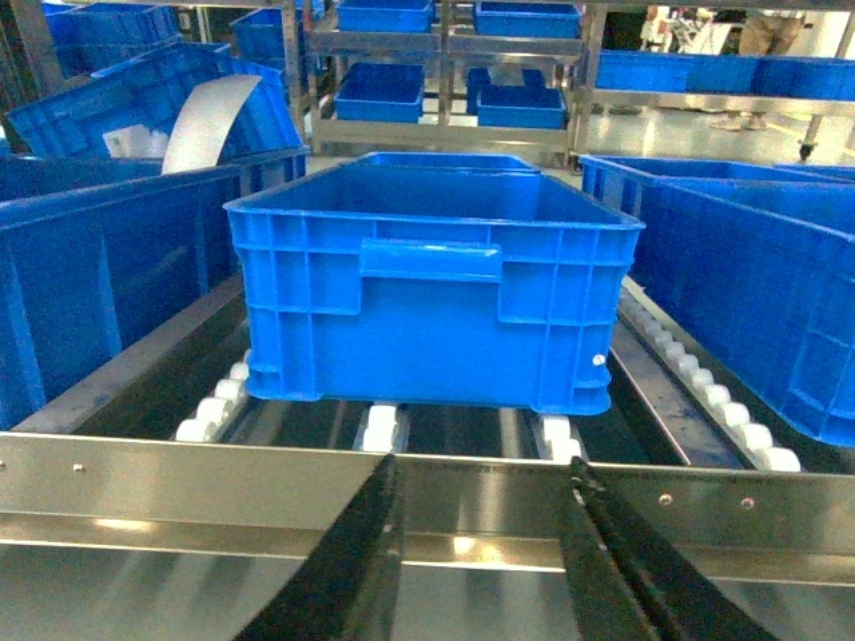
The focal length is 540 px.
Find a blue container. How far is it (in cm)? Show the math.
Pixel: (405, 283)
Edges: (245, 277), (617, 296)
Apparent size = sqrt((617 - 245)^2 + (296 - 277)^2) = 372 px
True size: about 28.8 cm
Depth = focal length * true size / apparent size = 540 * 28.8 / 372 = 41.8 cm
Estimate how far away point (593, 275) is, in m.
0.405
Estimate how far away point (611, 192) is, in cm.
97.5
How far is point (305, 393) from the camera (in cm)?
45.2
